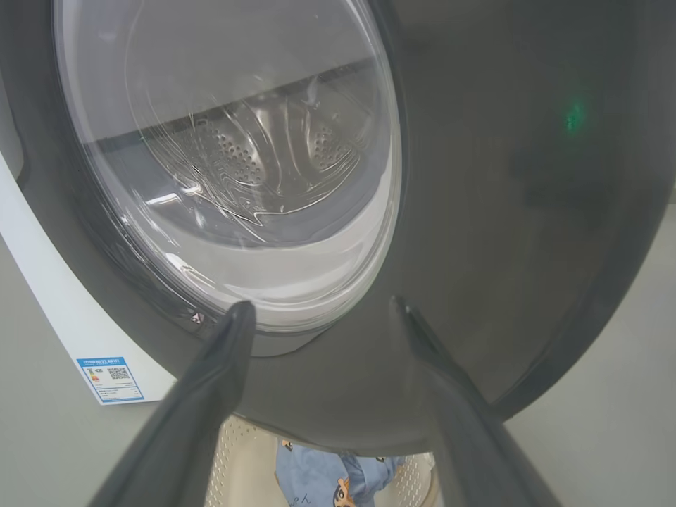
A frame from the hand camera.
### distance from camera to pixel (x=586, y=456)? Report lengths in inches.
20.4 in

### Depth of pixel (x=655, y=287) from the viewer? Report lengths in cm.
91.6 cm

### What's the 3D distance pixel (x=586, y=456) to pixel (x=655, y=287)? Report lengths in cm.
65.6 cm

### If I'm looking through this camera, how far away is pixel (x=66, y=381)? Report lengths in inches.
23.2 in

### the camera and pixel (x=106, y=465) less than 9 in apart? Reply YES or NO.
NO

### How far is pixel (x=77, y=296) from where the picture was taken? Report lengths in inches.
16.5 in

